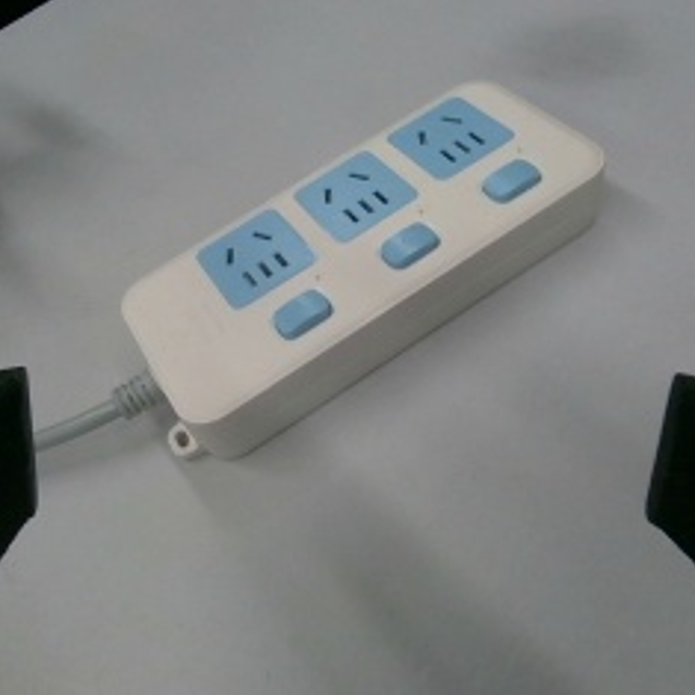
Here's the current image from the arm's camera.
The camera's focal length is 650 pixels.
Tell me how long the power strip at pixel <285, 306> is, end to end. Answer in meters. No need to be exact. Around 0.16 m.
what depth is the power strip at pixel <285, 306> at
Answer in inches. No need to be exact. Around 8 in.
